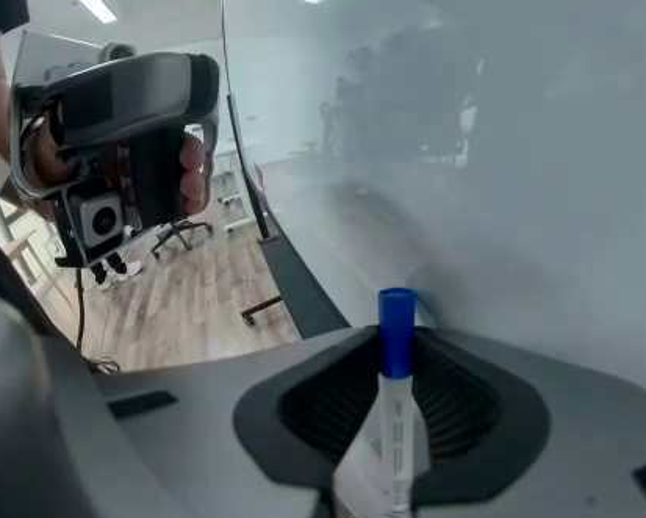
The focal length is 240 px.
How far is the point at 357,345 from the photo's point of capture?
99 mm

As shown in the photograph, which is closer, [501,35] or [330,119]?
[501,35]

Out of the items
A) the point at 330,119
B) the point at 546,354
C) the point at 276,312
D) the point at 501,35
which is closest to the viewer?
the point at 501,35

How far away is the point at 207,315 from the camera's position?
5.719 ft

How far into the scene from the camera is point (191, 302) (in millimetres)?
1876

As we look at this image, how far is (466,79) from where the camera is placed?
47 millimetres

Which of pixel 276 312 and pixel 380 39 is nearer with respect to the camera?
pixel 380 39

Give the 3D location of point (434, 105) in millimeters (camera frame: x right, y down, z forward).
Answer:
(36, -52, 63)

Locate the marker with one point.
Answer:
(394, 431)

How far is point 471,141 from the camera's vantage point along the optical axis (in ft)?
0.18

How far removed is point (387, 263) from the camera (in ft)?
0.44

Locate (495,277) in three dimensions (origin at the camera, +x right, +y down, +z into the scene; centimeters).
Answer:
(5.8, 0.9, 6.8)

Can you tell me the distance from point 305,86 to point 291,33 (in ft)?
0.19

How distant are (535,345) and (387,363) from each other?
0.07 metres

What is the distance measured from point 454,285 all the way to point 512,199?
0.152 feet

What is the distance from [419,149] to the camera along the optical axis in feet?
0.26

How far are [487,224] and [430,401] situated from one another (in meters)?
0.08

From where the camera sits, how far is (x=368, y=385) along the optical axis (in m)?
0.11
